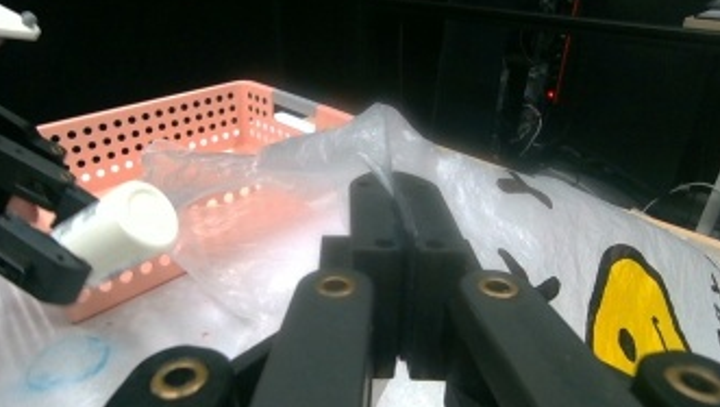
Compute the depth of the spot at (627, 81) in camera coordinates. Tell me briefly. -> Somewhere near 1.71 m.
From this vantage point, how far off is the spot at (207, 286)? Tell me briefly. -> Approximately 0.36 m.
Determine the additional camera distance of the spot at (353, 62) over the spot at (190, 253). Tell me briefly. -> Something like 1.16 m.
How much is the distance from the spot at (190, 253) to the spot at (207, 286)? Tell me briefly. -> roughly 0.03 m
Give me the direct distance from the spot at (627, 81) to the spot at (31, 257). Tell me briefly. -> I get 1.94 m.
